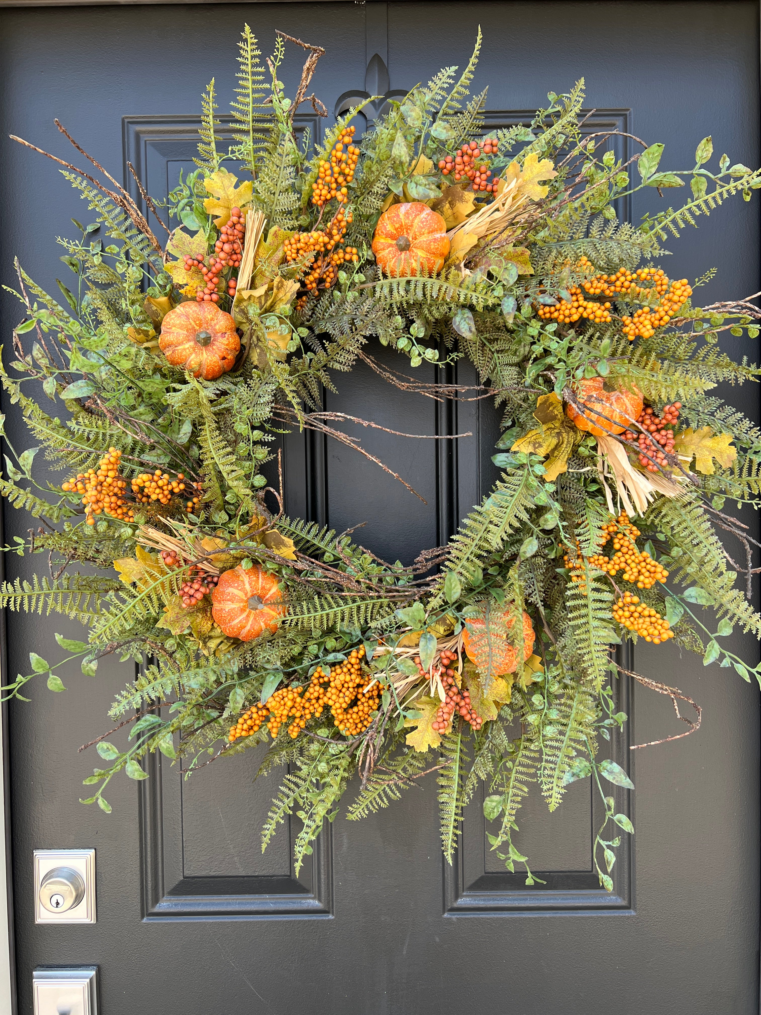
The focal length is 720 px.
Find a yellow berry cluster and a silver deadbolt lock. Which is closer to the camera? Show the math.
Yellow berry cluster: pixel (624, 289), depth: about 72.1 cm
Silver deadbolt lock: pixel (64, 886), depth: about 86.8 cm
Compare the depths: 72.1 < 86.8
Closer to the camera: yellow berry cluster
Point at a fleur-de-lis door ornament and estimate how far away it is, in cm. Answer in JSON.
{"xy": [370, 91], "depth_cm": 83.4}
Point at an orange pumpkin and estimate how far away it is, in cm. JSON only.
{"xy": [200, 339], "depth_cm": 70.9}
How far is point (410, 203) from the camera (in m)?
0.717
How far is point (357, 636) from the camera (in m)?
0.769
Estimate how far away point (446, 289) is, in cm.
70.5
